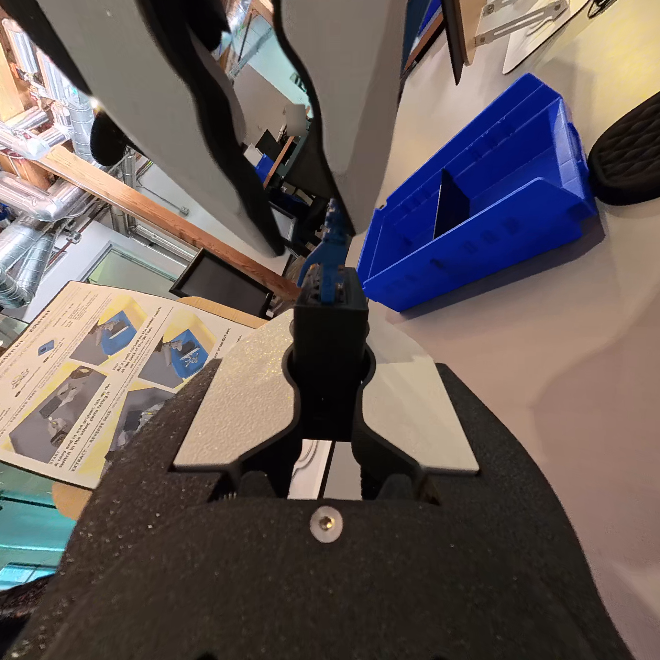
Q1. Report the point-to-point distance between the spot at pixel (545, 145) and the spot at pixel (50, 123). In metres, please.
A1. 3.78

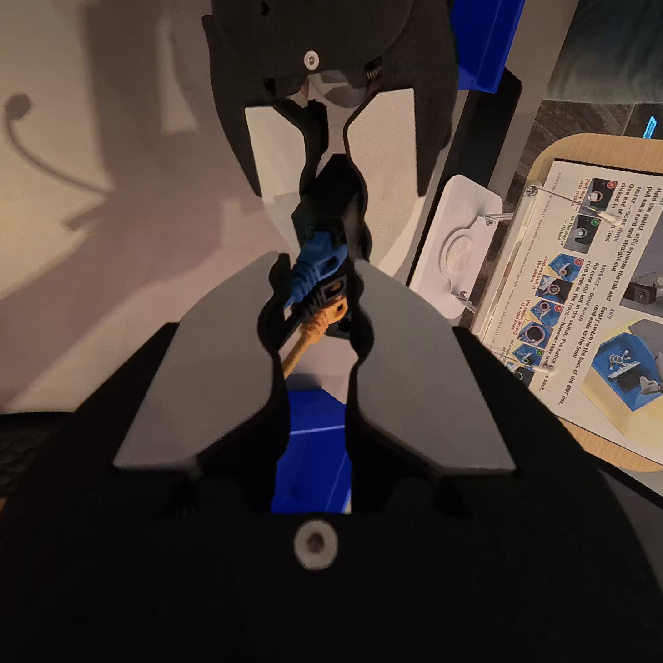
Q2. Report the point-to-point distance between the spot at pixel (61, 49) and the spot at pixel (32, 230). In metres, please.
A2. 0.14

